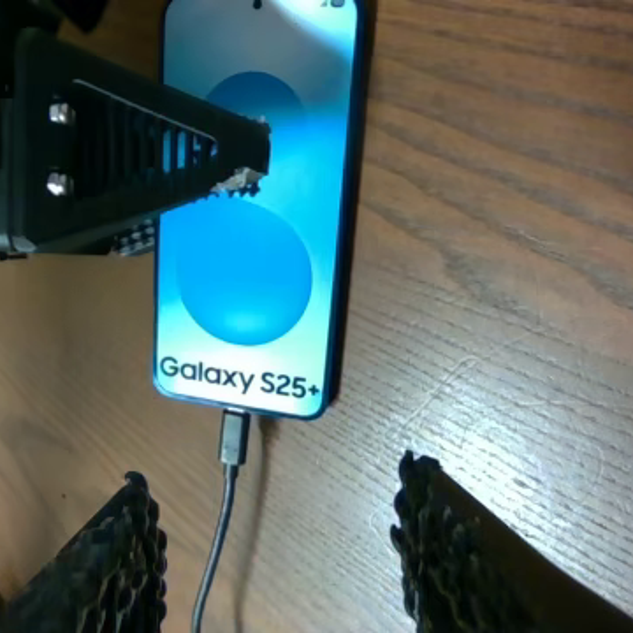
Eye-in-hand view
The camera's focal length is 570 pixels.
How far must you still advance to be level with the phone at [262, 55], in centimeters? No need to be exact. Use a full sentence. To be level with the phone at [262, 55], the gripper must still advance 16 cm.
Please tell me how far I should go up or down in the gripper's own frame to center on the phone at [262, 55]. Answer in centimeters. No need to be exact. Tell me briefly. Move the gripper 7 cm up.
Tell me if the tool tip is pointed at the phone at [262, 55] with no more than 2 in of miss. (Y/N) N
